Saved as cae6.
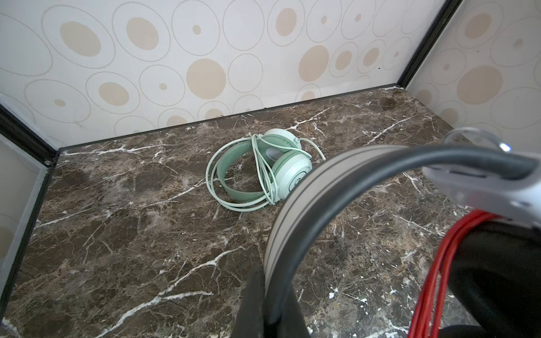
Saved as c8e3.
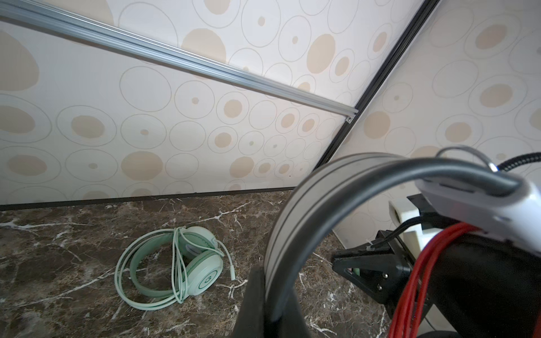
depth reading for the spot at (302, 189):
86 mm
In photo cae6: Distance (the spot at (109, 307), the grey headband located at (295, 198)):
397 mm
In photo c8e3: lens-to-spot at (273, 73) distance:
559 mm
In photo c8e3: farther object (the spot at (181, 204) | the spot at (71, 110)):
the spot at (181, 204)
